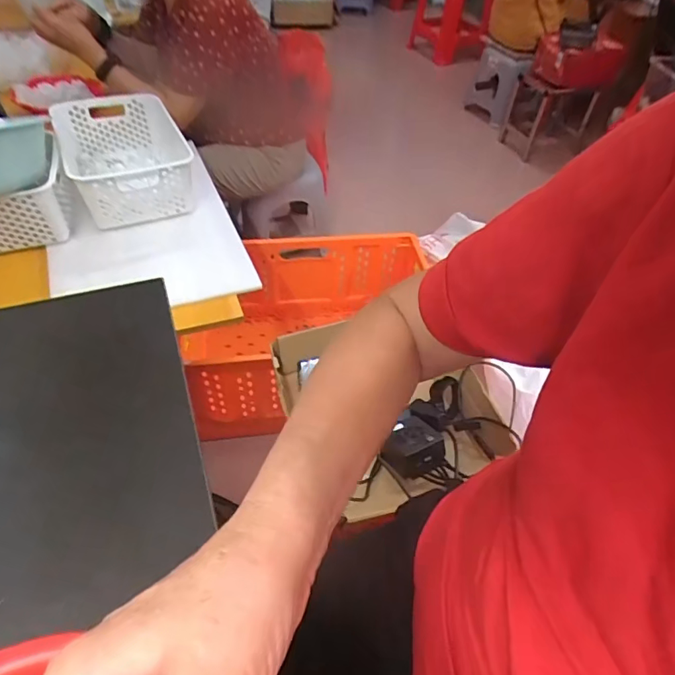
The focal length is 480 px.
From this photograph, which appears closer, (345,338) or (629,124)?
(629,124)

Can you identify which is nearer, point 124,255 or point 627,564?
point 627,564

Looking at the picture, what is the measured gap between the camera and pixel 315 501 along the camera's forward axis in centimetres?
20.6

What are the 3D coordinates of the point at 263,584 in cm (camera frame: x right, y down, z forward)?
(-2.6, 8.6, 16.7)

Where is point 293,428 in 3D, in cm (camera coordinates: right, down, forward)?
(-2.2, 4.5, 23.7)

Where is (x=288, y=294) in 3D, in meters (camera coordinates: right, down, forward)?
(-0.142, -0.123, 1.380)

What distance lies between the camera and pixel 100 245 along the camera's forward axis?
0.850m

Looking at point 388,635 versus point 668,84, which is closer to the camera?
point 388,635

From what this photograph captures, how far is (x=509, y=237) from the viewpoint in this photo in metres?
0.275

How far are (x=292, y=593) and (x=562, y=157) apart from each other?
8.227ft

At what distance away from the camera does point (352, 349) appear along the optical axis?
300 mm

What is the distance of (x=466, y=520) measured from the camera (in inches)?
13.63

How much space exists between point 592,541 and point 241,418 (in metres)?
0.938

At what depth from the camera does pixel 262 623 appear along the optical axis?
6.30 inches

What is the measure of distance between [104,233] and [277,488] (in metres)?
0.796

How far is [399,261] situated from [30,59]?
3.505ft

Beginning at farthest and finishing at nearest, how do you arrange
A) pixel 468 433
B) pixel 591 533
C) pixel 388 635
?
pixel 468 433, pixel 388 635, pixel 591 533

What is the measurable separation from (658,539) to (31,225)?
0.912 m

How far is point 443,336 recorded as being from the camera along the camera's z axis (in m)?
0.305

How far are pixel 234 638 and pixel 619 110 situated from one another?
9.435ft

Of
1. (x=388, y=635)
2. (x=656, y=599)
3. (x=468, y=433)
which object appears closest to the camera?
(x=656, y=599)

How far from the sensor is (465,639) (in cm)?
31.3

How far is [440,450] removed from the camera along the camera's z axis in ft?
2.348
